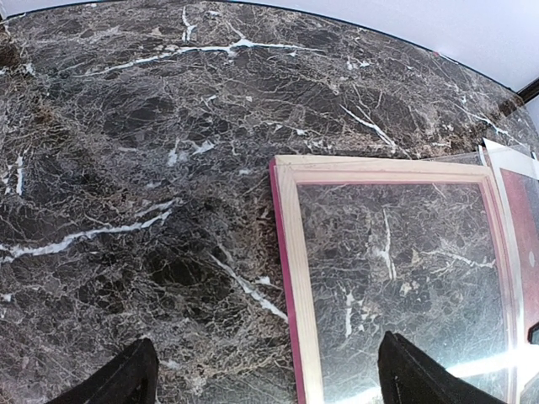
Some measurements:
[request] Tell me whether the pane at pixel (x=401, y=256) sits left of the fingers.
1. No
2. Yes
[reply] 1
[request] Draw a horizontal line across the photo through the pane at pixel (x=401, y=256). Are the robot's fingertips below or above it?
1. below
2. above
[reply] 1
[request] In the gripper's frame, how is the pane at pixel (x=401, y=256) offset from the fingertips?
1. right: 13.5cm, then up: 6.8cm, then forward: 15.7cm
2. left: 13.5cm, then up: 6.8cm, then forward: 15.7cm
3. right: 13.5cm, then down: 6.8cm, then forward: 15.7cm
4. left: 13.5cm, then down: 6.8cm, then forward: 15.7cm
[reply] 3
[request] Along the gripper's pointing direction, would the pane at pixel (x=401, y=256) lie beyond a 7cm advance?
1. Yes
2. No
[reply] 1
